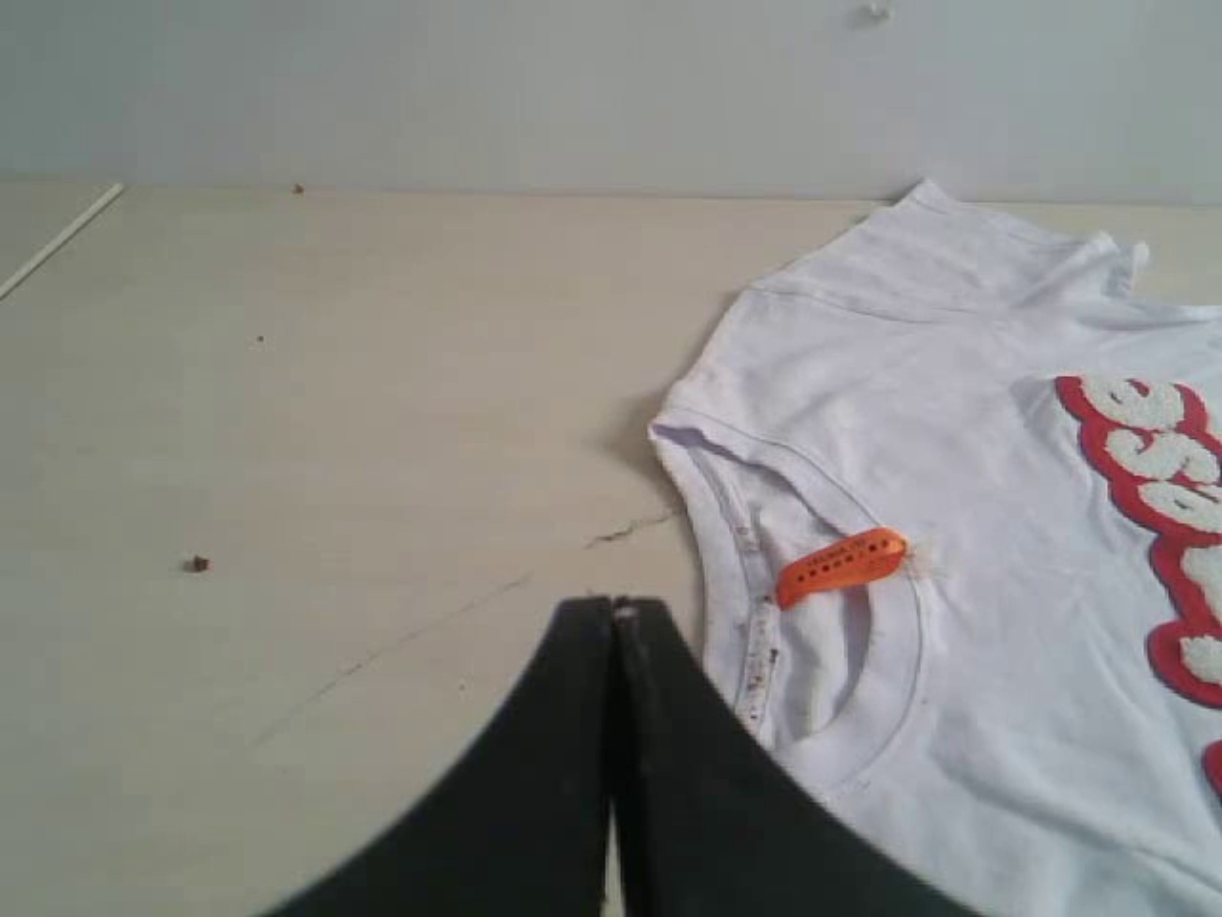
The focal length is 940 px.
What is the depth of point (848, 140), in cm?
64.8
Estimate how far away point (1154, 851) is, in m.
0.28
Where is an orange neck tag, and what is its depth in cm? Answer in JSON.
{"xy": [841, 566], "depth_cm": 34.9}
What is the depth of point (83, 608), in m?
0.35
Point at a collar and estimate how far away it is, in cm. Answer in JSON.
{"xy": [898, 669], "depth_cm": 32.8}
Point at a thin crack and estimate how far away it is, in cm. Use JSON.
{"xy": [631, 526], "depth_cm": 38.8}
